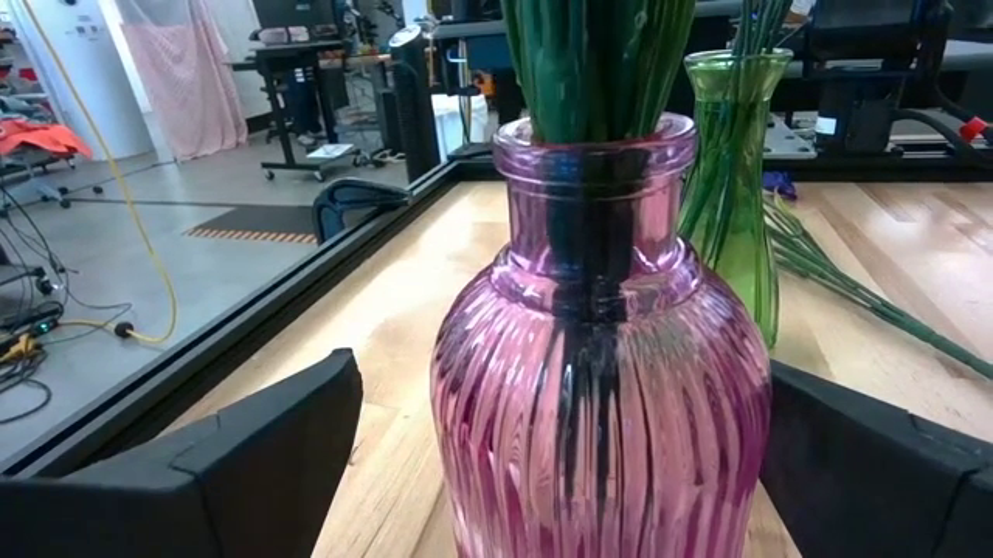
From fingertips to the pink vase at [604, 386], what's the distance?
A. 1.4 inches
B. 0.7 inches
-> A
